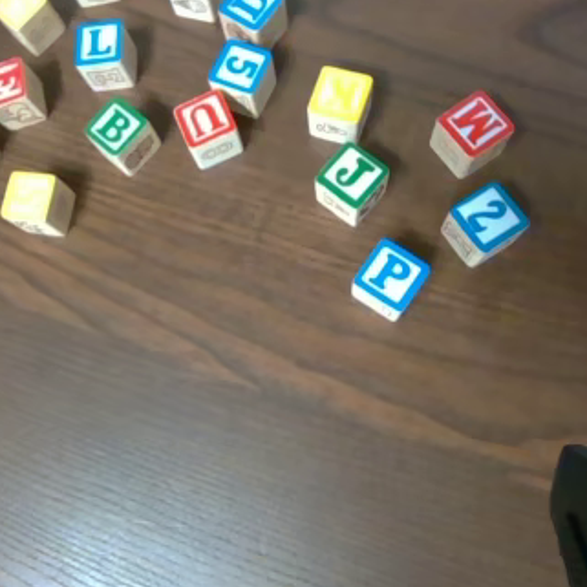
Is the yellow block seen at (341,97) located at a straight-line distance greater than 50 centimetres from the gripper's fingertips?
No.

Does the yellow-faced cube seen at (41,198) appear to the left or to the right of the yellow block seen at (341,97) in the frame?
Left.

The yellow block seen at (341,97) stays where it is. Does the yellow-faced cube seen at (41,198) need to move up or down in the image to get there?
Up.

